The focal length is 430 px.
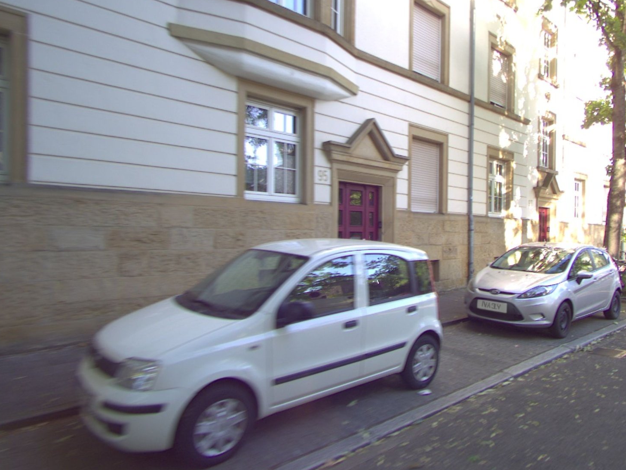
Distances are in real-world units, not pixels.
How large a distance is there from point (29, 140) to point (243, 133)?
290cm

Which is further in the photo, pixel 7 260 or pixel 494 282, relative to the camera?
pixel 494 282

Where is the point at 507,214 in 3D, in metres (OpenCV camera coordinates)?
(6.02, -0.59, 12.74)

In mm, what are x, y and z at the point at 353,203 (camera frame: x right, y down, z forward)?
(877, -645, 9013)

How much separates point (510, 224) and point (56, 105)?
11560 mm

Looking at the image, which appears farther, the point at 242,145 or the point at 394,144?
the point at 394,144

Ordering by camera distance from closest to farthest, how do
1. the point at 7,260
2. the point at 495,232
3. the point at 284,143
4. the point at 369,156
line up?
the point at 7,260 → the point at 284,143 → the point at 369,156 → the point at 495,232

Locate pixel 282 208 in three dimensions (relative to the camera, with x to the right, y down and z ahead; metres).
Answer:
(-0.53, -0.45, 7.55)

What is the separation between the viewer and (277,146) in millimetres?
8260

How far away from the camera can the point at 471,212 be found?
11.1 meters

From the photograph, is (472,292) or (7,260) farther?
(472,292)

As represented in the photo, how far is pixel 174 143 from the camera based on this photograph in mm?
6503

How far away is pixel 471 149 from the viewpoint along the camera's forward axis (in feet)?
36.3

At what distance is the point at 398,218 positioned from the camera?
30.8 ft

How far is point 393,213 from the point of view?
30.6ft

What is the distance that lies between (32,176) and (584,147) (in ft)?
59.0

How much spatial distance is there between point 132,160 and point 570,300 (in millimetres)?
7052

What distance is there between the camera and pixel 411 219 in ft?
31.8

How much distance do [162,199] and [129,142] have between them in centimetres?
85

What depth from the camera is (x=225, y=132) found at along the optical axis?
275 inches

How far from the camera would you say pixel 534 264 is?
23.6ft

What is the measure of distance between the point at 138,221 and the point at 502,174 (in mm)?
10676

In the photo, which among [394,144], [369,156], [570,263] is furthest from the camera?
[394,144]
